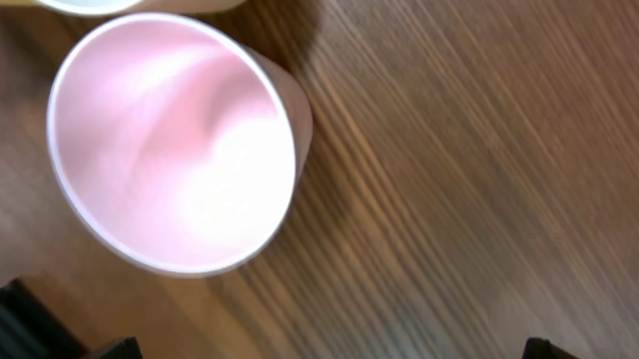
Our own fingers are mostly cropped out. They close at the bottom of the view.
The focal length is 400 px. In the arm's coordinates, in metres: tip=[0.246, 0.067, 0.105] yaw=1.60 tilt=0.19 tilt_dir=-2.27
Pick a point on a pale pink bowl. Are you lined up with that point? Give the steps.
Pale pink bowl: pixel (179, 119)
Going straight down, the gripper lands at: (363, 211)
Offset right in the image ≈ -0.085 m
Offset up in the image ≈ 0.046 m
Image right, in the arm's axes = (cos(yaw), sin(yaw)) = (cos(1.60), sin(1.60)) = (-0.029, 1.000)
Image up, in the arm's axes = (-sin(yaw), cos(yaw)) = (-1.000, -0.029)
Move = offset right × image right + offset up × image up = -0.085 × (-0.029, 1.000) + 0.046 × (-1.000, -0.029) = (-0.044, -0.086) m
Goal = tip + move = (0.246, 0.067) + (-0.044, -0.086) = (0.202, -0.019) m
Length of the move = √((-0.044)² + (-0.086)²) = 0.097 m
Lined up (within 0.02 m)? 0.097 ≥ 0.02, so no
